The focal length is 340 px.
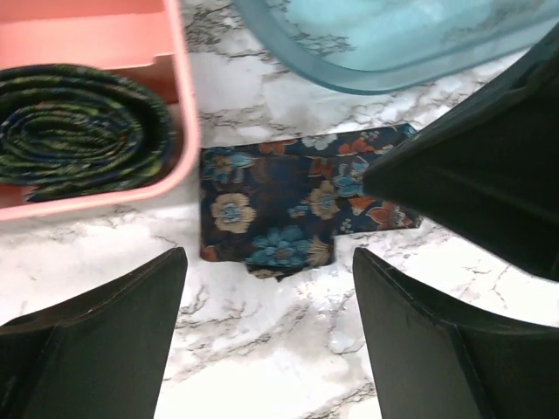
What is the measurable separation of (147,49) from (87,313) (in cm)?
20.3

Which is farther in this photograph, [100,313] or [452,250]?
[452,250]

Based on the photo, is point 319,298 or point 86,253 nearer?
point 86,253

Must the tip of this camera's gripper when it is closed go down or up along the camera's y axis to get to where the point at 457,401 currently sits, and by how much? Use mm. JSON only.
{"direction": "down", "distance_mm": 18}

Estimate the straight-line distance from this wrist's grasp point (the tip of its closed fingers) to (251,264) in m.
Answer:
0.064

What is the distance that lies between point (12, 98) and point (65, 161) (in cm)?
3.4

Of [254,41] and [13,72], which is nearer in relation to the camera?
[13,72]

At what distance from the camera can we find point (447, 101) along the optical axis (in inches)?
10.59

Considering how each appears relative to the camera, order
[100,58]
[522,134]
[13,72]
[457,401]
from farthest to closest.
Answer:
[100,58], [13,72], [522,134], [457,401]

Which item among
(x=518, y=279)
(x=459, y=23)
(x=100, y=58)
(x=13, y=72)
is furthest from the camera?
(x=518, y=279)

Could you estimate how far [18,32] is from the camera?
212 millimetres

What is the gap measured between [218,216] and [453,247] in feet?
0.640

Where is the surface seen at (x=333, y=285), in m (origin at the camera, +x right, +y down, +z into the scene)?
(0.039, 0.055, 0.259)

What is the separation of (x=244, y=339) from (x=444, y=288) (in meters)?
0.164

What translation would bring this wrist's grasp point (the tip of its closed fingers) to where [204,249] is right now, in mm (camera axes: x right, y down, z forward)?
(-40, 2, 55)

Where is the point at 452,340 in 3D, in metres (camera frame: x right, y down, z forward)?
(0.031, 0.023, 0.062)

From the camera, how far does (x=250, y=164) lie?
0.185 m

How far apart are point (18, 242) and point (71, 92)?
0.398 feet

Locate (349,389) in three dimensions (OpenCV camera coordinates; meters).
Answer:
(0.053, 0.138, 0.266)

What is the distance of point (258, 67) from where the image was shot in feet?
0.792

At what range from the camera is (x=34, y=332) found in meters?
0.063

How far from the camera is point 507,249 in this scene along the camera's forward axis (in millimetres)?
118

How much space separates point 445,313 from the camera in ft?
0.252

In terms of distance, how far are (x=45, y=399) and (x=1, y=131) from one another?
0.153 metres

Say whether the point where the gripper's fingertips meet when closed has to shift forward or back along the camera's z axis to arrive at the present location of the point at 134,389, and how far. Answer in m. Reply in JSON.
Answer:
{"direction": "back", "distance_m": 0.050}

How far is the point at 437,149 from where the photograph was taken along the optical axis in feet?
0.397

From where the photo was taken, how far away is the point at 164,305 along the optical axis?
123 mm
